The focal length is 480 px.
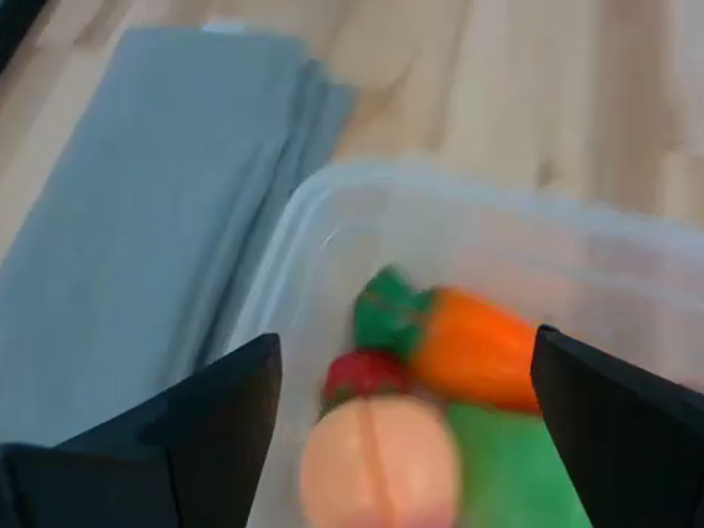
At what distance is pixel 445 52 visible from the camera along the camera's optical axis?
268 millimetres

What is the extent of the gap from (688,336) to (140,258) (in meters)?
0.243

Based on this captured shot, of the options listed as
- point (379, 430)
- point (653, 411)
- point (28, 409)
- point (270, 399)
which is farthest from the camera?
point (28, 409)

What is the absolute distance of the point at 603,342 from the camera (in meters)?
0.202

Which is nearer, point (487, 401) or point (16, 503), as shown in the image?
point (16, 503)

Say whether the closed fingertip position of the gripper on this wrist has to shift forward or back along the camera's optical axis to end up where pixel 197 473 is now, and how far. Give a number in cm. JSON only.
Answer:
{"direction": "back", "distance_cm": 4.3}

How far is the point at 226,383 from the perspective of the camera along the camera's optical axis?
0.079 m

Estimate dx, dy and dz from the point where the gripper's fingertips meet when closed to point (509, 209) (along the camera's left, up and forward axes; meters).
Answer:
(-0.033, 0.036, 0.026)

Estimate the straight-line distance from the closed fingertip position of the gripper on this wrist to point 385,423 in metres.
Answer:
0.045

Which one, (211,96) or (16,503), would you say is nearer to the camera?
(16,503)

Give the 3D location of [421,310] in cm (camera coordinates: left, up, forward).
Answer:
(-2.5, -1.7, 17.0)

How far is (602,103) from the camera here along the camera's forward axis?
250 mm

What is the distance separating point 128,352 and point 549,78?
0.818 ft

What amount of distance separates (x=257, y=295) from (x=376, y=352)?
2.45 inches

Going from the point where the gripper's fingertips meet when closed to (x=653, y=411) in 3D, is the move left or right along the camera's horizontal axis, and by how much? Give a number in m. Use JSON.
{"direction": "right", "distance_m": 0.031}

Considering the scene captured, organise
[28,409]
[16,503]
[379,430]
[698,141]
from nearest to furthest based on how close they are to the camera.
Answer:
[16,503] → [379,430] → [28,409] → [698,141]

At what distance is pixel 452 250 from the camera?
0.172 m

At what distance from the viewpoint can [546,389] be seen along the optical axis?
0.098 m

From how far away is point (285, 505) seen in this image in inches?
7.24

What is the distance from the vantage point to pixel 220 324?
199 millimetres

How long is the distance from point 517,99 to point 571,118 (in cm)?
3.0

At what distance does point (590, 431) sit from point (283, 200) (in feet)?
0.570

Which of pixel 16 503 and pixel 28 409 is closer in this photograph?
pixel 16 503

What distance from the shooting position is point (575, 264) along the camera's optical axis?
0.507ft

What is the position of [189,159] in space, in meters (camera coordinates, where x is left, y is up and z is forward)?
(0.079, 0.051, 0.232)

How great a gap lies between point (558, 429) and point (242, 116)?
204mm

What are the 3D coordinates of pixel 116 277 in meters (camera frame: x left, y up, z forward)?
(0.102, -0.006, 0.208)
